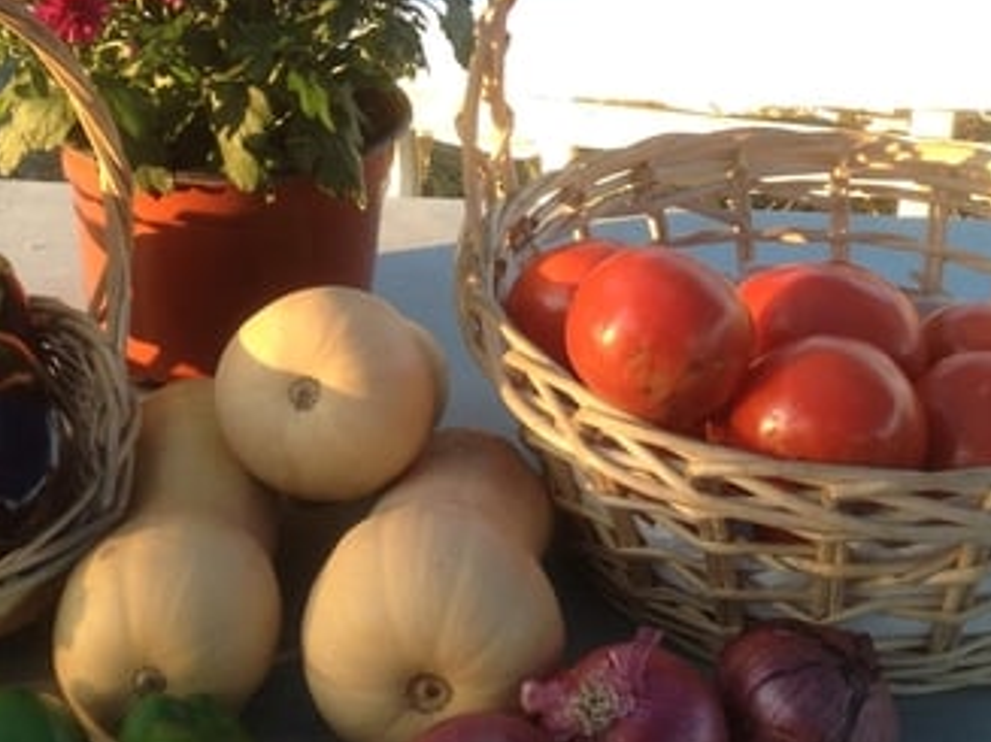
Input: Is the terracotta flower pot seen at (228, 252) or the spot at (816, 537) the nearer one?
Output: spot at (816, 537)
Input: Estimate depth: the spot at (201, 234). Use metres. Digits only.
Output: 1.56
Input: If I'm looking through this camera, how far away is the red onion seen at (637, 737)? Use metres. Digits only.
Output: 1.23
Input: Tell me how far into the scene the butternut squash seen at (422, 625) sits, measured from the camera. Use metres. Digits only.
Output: 1.27
